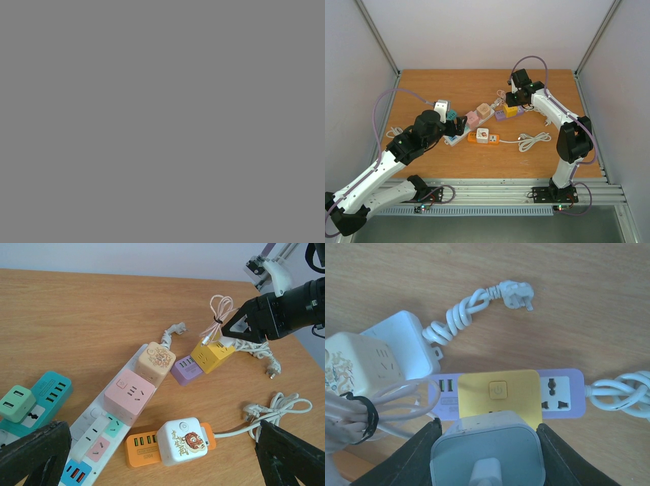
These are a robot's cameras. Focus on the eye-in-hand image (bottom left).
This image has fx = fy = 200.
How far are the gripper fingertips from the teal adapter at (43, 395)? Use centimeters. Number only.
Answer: 29.4
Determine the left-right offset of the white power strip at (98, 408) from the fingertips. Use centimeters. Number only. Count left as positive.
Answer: 10.8
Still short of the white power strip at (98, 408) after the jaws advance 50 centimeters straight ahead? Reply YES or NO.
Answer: NO
